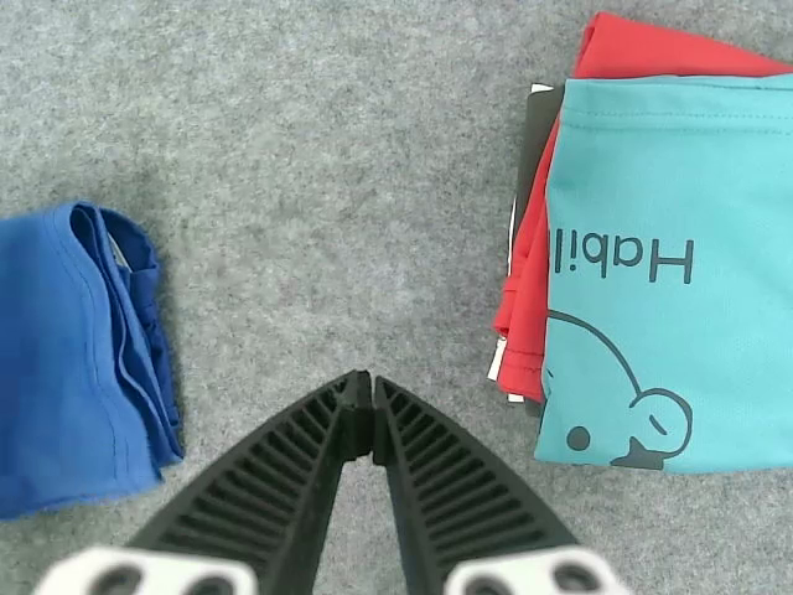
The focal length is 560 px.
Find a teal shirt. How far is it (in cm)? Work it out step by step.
Pixel: (669, 273)
Endpoints: (664, 77), (664, 469)
Span in the image = 469 - 77 = 392 px
True span ~ 16.0 cm
Depth = focal length * true span / span in the image = 560 * 16.0 / 392 = 22.9 cm
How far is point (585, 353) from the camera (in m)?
0.237
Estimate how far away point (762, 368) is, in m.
0.232
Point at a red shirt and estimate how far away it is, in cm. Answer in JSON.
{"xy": [644, 51], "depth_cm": 24.5}
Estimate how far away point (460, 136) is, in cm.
30.9
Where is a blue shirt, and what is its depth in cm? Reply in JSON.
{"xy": [62, 360], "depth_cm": 28.0}
